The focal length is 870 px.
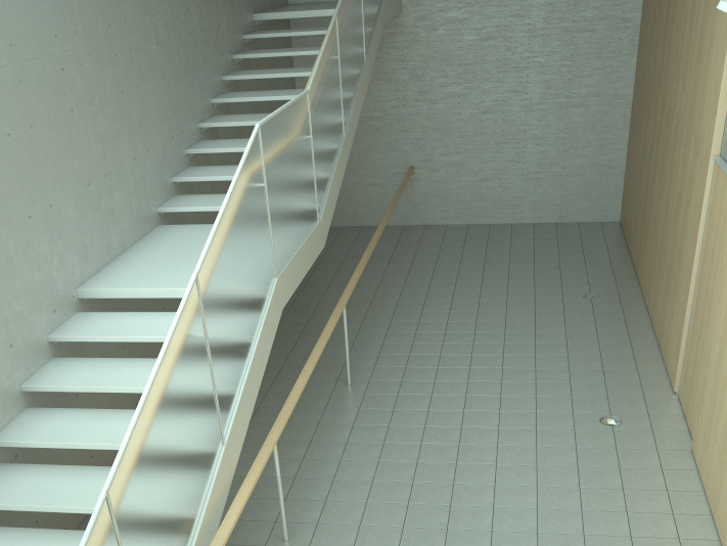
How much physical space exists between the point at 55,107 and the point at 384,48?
7402 millimetres

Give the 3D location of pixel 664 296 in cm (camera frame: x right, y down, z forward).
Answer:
(301, 24, 902)

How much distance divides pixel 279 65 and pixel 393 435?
6825mm

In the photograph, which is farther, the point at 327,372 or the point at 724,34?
the point at 327,372

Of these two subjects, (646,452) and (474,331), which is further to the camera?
(474,331)

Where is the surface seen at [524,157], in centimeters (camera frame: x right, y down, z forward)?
(231, -156, 1350)

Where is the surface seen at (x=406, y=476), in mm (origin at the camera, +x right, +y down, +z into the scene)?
(347, 1590, 6829)

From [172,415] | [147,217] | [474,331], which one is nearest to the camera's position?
[172,415]

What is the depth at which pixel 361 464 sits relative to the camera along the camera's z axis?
278 inches

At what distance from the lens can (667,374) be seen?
840 cm

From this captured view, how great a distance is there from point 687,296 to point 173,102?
5.03m

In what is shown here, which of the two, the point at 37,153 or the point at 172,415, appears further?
the point at 37,153

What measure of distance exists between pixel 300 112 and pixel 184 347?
314 centimetres

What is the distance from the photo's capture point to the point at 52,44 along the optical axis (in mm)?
6703

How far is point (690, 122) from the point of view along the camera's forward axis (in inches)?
331

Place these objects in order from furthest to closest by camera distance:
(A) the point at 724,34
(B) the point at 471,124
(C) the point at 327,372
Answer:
(B) the point at 471,124 > (C) the point at 327,372 > (A) the point at 724,34

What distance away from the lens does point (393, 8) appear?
1236 cm

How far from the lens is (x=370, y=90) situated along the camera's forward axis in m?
13.6

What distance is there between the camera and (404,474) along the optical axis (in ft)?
22.5

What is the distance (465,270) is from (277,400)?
4238 millimetres

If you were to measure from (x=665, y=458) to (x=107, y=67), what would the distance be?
17.7 feet

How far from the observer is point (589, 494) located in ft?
21.1

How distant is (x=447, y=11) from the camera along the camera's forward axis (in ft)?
43.1
